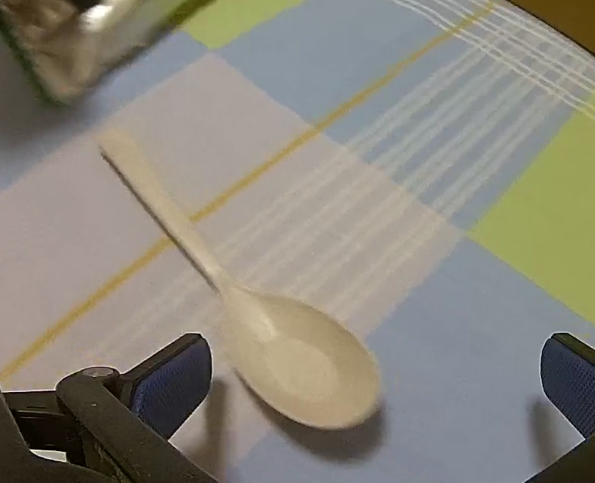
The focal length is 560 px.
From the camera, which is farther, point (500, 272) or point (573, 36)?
point (573, 36)

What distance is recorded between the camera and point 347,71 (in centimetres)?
25.0

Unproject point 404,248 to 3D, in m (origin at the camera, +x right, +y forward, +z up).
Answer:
(0.038, 0.201, -0.003)

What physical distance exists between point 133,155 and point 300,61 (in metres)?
0.089

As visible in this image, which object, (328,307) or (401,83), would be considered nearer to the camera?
(328,307)

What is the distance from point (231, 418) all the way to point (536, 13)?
25.4cm

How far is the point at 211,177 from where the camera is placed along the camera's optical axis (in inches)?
8.60

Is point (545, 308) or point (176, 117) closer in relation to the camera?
point (545, 308)

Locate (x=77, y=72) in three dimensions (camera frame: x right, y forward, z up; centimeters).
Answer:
(-9.9, 23.0, 7.2)

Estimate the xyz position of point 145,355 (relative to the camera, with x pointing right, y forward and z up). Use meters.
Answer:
(-0.051, 0.180, -0.038)

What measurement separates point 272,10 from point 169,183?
0.382ft

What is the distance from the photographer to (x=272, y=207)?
21.1 cm

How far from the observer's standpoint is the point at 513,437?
0.164 metres

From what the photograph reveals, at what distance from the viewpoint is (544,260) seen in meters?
0.197

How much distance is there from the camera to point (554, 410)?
0.550ft

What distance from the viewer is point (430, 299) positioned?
0.190 m

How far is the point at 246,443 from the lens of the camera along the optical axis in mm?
166

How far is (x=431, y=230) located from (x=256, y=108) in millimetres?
91

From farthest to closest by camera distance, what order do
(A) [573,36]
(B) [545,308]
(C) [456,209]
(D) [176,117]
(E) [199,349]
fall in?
(A) [573,36], (D) [176,117], (C) [456,209], (B) [545,308], (E) [199,349]

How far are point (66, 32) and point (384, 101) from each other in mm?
144

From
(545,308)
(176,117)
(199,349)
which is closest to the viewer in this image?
(199,349)

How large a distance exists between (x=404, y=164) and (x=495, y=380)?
0.093m

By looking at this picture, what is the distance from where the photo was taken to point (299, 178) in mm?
218
